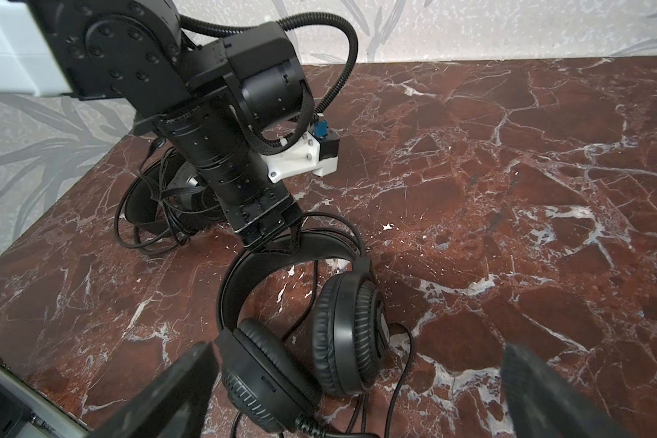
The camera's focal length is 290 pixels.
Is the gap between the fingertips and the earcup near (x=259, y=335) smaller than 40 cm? Yep
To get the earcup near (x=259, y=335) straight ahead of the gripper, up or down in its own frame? down
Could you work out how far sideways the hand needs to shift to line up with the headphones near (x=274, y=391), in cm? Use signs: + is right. -6.3
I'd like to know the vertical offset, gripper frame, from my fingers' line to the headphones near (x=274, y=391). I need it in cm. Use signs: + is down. 15.7
